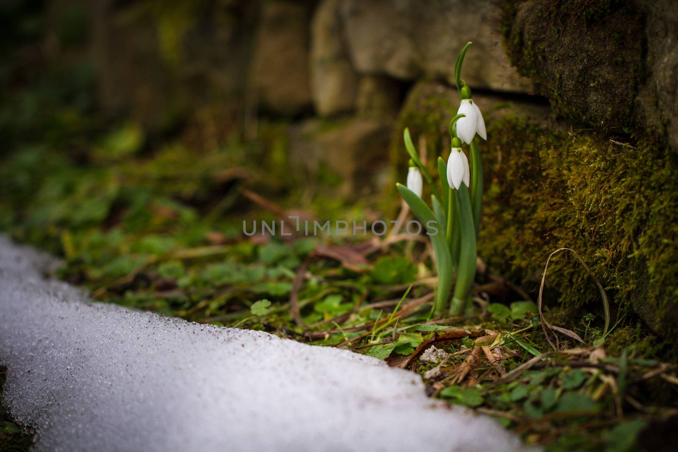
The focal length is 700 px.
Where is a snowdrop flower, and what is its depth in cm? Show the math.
Position in the image: (470, 118)
Edge pixels: (464, 84), (470, 143)
Size in pixels = √((470 - 464)² + (143 - 84)²) = 59 px
True size ≈ 2.6 cm
Depth = focal length · true size / size in pixels = 700 · 2.6 / 59 = 30.8 cm
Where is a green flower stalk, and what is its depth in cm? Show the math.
Position in the image: (451, 201)
Edge pixels: (449, 313), (466, 45)
Size in pixels = √((466 - 449)² + (313 - 45)²) = 269 px
True size ≈ 13.0 cm
Depth = focal length · true size / size in pixels = 700 · 13.0 / 269 = 33.8 cm
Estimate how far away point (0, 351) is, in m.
0.345
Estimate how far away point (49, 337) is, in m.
0.341
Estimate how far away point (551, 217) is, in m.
0.331
